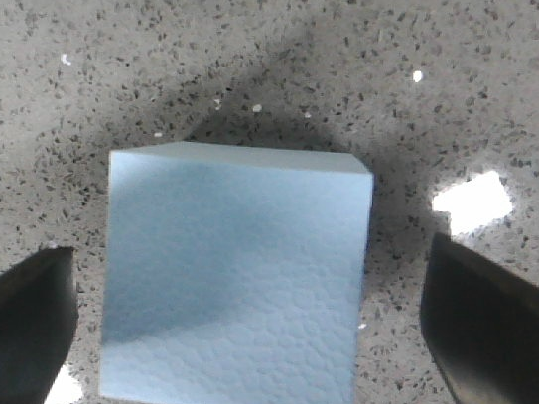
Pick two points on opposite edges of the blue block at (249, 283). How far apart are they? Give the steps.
Physical span: about 5.8 cm
Edge pixels: (107, 273), (360, 292)
Span in the image = sqrt((360 - 107)^2 + (292 - 273)^2) = 254 px
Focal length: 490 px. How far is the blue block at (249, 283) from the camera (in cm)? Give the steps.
Depth = focal length * physical span / span in the image = 490 * 5.8 / 254 = 11.2 cm
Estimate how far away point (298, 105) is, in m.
0.165
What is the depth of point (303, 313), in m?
0.109
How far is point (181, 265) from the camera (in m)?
0.112
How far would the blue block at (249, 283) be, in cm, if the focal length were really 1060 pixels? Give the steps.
Depth = focal length * physical span / span in the image = 1060 * 5.8 / 254 = 24.2 cm
